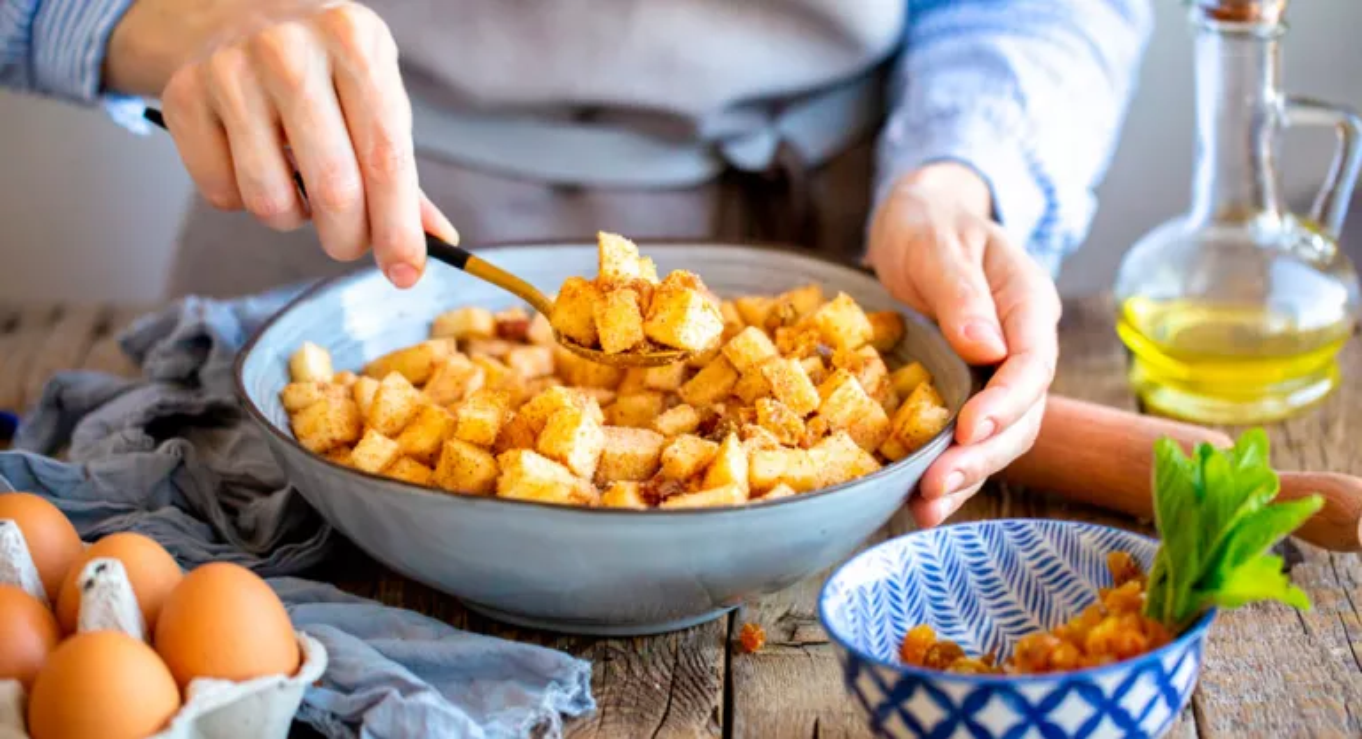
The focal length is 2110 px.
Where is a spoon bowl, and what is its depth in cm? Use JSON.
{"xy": [623, 358], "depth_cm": 83.1}
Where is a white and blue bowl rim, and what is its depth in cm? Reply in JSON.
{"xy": [985, 681], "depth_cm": 65.0}
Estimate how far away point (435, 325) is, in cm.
94.3
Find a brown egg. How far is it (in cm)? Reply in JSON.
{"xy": [226, 628], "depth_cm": 66.7}
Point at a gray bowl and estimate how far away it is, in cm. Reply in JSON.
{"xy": [577, 541], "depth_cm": 71.7}
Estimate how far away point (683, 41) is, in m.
1.079
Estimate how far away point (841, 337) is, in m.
0.861
